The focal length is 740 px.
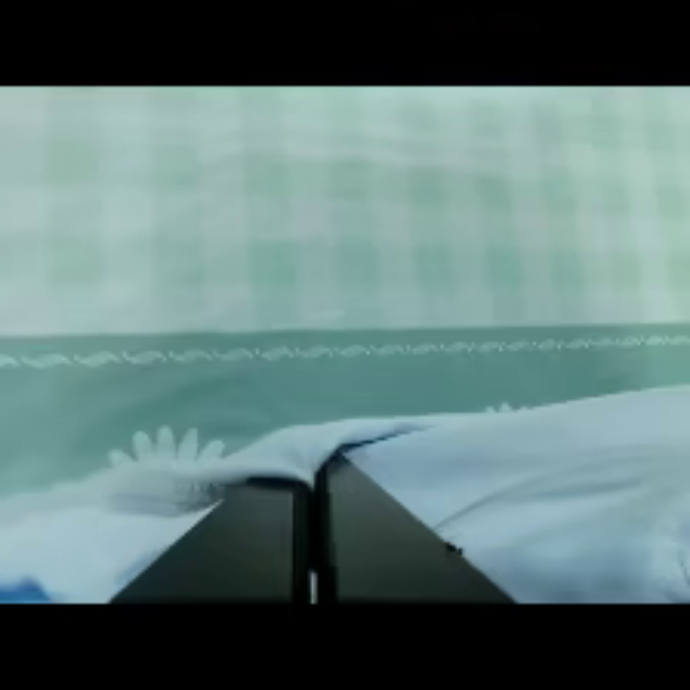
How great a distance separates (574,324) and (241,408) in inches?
13.49

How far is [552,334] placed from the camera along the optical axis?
0.700 metres

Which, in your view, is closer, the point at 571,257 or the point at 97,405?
the point at 97,405

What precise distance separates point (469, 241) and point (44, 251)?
370 millimetres

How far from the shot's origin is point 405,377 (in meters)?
0.632

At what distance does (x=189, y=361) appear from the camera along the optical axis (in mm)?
565

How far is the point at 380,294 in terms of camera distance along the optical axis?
0.639 meters

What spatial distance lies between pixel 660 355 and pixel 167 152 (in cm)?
51.5

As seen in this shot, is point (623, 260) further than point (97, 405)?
Yes

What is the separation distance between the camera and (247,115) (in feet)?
2.043

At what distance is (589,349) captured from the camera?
2.339 ft

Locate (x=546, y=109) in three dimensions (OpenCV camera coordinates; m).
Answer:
(0.228, -0.251, 0.748)

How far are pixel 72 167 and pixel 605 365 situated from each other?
0.513 meters

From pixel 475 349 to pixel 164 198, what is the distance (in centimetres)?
29.9

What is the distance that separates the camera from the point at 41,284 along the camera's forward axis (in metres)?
0.537

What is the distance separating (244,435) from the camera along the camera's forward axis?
570 millimetres

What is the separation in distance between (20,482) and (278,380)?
20.3 centimetres

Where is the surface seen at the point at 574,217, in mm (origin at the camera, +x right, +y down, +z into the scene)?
(252, -139, 736)

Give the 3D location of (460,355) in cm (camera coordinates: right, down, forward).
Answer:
(12.4, -0.1, 65.8)

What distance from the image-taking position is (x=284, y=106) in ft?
2.090
